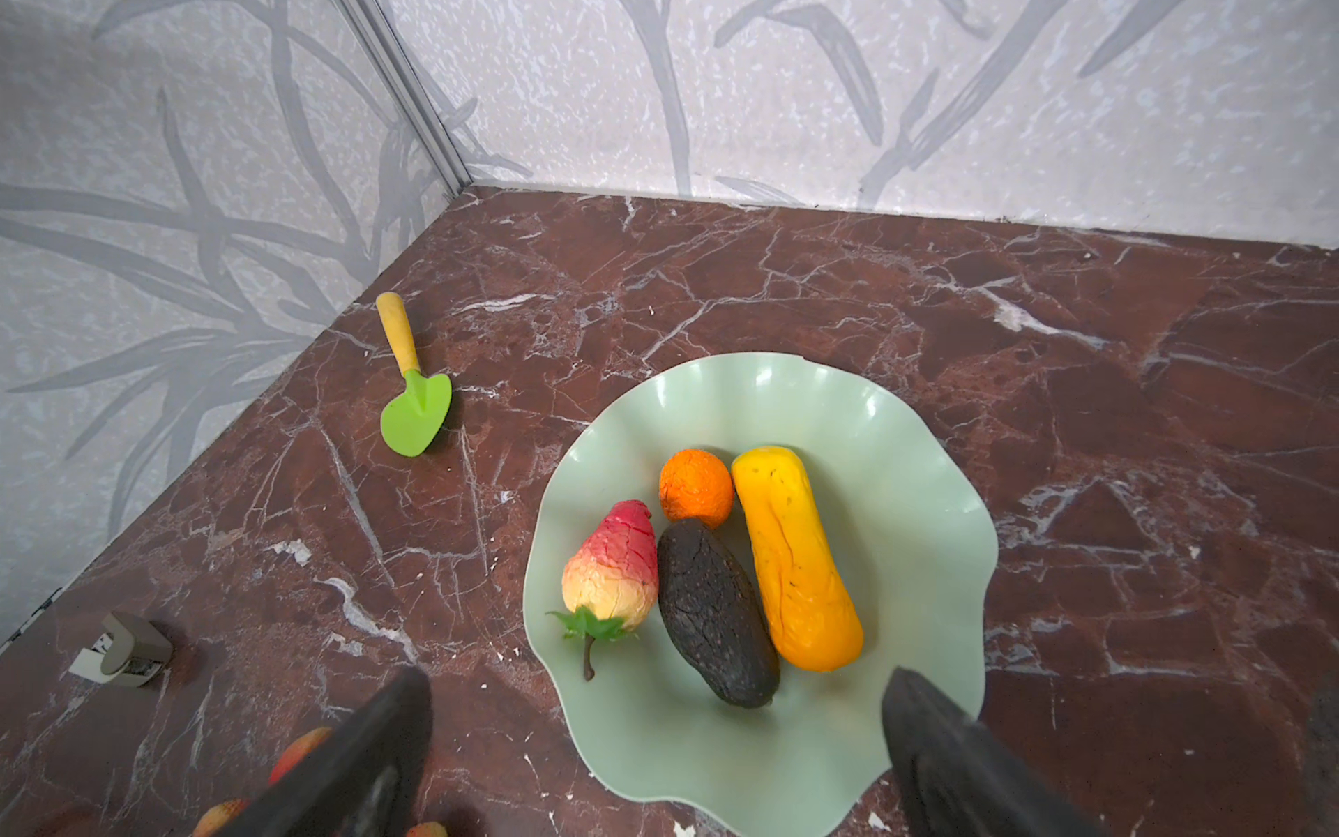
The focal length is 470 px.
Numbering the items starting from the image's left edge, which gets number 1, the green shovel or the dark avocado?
the green shovel

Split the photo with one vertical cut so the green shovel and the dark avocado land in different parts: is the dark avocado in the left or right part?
right

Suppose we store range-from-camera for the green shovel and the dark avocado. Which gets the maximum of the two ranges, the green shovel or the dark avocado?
the green shovel

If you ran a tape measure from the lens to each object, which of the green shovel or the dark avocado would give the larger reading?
the green shovel

